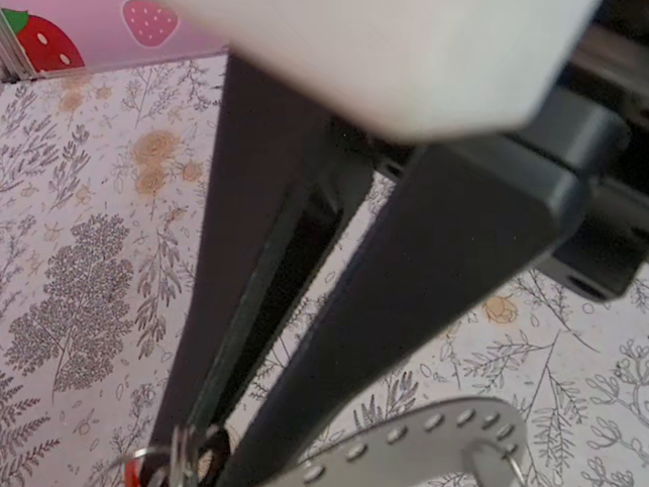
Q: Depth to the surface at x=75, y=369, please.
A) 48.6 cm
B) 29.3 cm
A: A
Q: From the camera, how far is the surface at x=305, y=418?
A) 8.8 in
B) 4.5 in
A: B
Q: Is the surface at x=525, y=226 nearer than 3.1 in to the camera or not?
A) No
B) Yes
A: A
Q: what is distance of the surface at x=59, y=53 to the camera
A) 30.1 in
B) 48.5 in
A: A
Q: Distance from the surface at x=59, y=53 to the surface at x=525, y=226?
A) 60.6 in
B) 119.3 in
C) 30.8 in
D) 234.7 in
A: C
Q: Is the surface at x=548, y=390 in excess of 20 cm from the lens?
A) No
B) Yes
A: B
